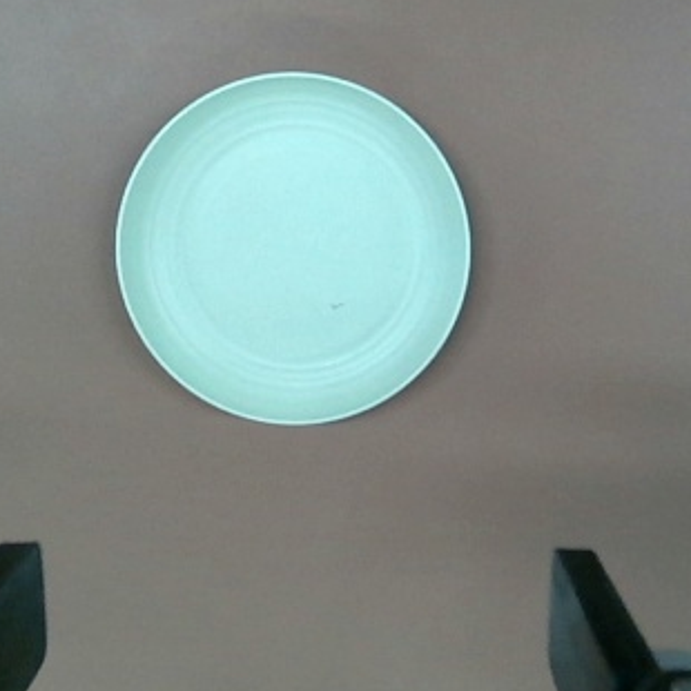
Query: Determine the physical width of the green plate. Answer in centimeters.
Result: 22.8
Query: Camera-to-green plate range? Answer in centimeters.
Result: 57.1
